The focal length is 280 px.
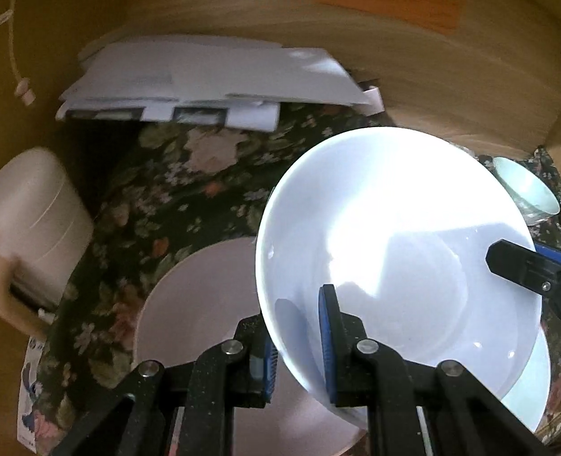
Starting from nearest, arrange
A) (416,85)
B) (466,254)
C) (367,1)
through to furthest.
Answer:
1. (466,254)
2. (367,1)
3. (416,85)

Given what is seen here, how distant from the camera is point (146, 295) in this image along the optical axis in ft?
0.741

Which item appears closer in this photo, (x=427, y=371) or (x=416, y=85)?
(x=427, y=371)

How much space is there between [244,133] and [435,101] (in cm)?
30.4

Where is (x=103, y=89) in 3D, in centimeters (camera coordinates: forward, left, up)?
(18.4, 15.9, 12.0)

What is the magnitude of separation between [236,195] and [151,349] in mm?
190

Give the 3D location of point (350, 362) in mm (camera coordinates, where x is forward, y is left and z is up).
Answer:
(71, -20, -39)

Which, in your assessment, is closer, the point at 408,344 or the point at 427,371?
the point at 427,371

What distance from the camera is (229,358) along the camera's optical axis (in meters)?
0.074

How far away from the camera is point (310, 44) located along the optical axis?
298mm

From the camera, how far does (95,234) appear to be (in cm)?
18.7

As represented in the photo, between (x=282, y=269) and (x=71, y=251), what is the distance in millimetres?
156

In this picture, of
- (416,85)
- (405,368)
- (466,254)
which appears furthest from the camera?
(416,85)

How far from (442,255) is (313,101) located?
152mm

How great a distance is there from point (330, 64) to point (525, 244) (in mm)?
252

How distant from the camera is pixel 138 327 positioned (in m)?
0.140

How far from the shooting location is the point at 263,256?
9.6 cm

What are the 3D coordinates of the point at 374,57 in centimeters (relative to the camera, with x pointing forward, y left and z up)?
(30.5, -12.4, 23.1)

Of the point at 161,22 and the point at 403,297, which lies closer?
the point at 403,297

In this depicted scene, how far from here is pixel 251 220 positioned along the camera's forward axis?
0.891 feet

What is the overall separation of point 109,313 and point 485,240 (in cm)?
27.2

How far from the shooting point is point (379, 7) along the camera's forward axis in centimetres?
24.7

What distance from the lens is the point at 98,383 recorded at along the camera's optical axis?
16.4cm
